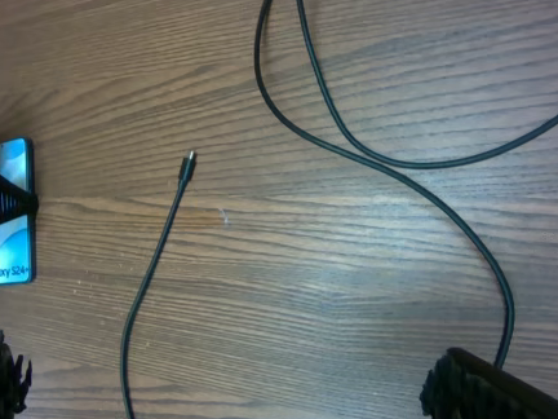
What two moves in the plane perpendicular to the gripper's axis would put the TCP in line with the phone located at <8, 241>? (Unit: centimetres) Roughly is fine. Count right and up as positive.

-25, -14

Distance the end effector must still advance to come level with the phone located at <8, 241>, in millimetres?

321

